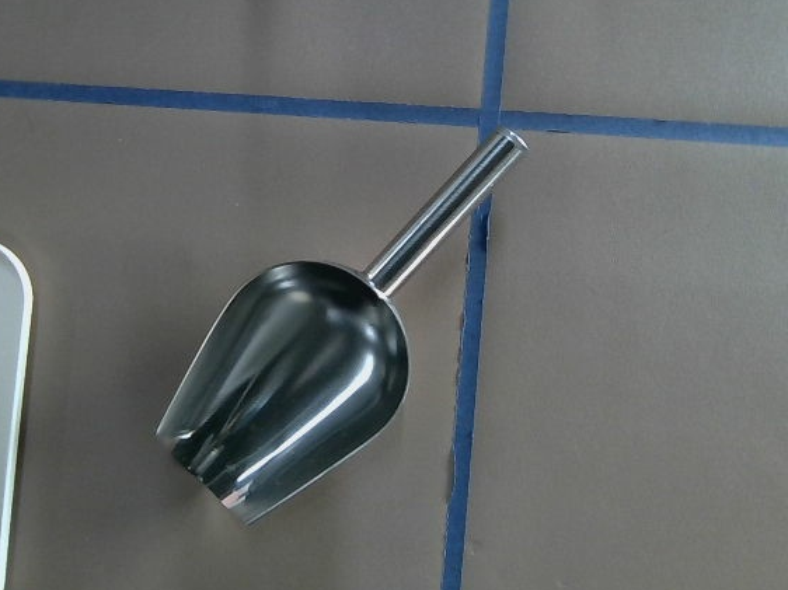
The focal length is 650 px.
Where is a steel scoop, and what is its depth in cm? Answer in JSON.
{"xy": [297, 374], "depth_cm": 32.7}
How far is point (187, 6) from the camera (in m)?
0.365
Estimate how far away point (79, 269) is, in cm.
36.7
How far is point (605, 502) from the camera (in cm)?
34.5
